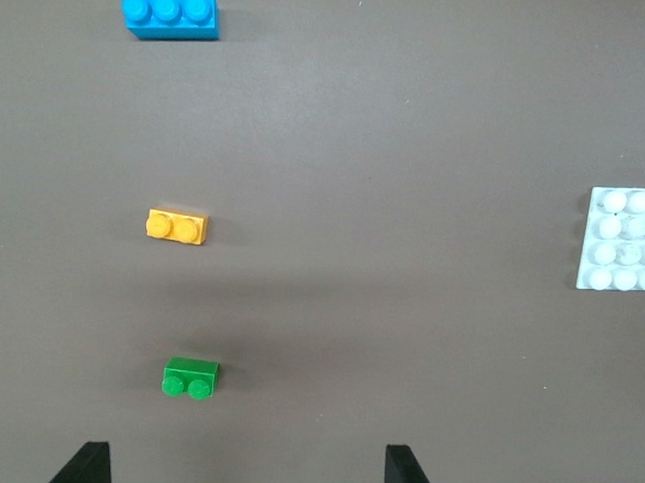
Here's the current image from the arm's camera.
To tap the green two-stud brick at pixel (186, 375) on the edge nearest to the gripper, which edge should the gripper aim for, right or left as seen by the camera?
1: right 2: left

1

If the robot turned its wrist camera as little as possible so that the green two-stud brick at pixel (186, 375) just slipped out of view, would it turn right or left?
1: right 2: left

1

Which side of the photo, top or bottom, should a crop start from so that the yellow block at pixel (186, 228) disappears before the green two-stud brick at pixel (186, 375)?
1: top 2: bottom

1

